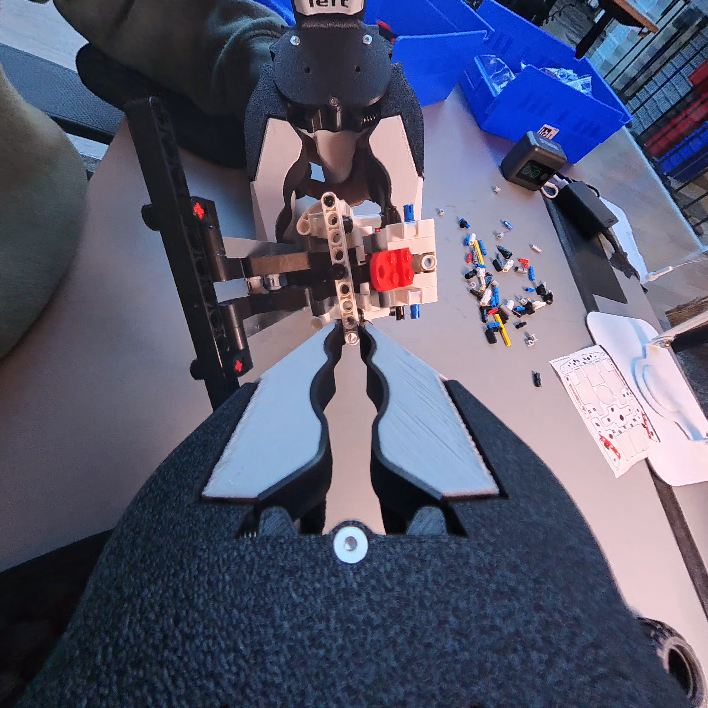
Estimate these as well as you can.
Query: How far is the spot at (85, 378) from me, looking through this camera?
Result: 18.5cm
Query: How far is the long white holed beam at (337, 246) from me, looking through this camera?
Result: 13.8cm
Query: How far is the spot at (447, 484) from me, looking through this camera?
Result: 6.6cm
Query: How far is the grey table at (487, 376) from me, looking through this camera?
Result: 30.5cm
